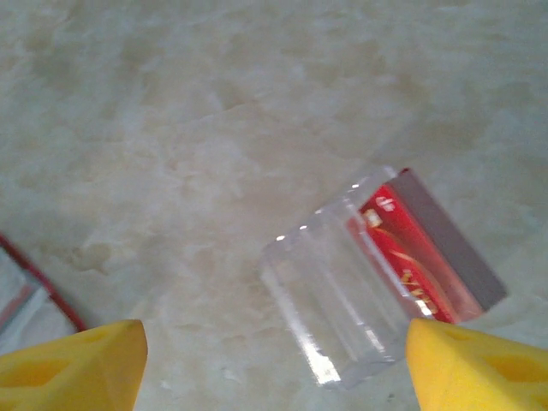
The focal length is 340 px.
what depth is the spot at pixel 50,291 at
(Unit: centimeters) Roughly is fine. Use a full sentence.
The estimated depth of the spot at pixel 50,291 from the camera is 30 centimetres.

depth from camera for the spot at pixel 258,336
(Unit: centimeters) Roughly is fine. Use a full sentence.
The z-distance from the camera to the spot at pixel 258,336 is 26 centimetres.

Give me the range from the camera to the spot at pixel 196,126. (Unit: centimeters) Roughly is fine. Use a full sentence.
Relative to the camera, the spot at pixel 196,126 sits at a depth of 32 centimetres.

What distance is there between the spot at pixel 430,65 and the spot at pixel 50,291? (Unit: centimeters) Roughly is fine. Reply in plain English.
Straight-line distance, the spot at pixel 430,65 to the spot at pixel 50,291: 40 centimetres.

